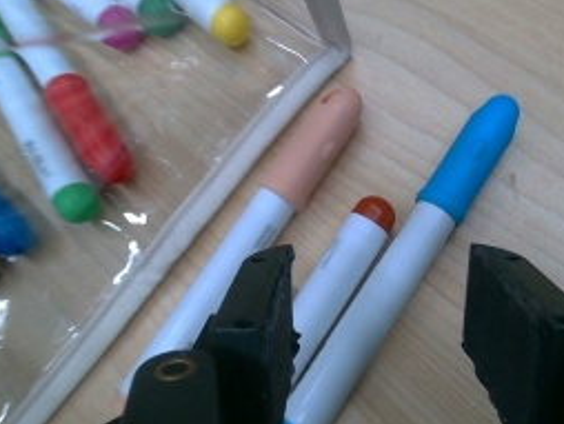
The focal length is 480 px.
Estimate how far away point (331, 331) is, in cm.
15.2
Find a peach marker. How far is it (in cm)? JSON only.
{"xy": [318, 136], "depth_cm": 16.6}
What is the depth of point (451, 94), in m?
0.178
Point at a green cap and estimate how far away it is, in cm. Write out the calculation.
Position in the image: (76, 203)
Edge pixels: (57, 211), (97, 195)
Apparent span = sqrt((97 - 57)**2 + (211 - 195)**2) = 43 px
True span ~ 1.4 cm
Distance = focal length * true span / apparent span = 480 * 1.4 / 43 = 15.6 cm
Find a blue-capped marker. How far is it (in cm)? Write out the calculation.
Position in the image: (449, 192)
Edge pixels: (379, 263), (416, 287)
Apparent span = sqrt((416 - 379)**2 + (287 - 263)**2) = 44 px
True span ~ 1.4 cm
Distance = focal length * true span / apparent span = 480 * 1.4 / 44 = 15.3 cm
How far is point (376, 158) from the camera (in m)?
0.176
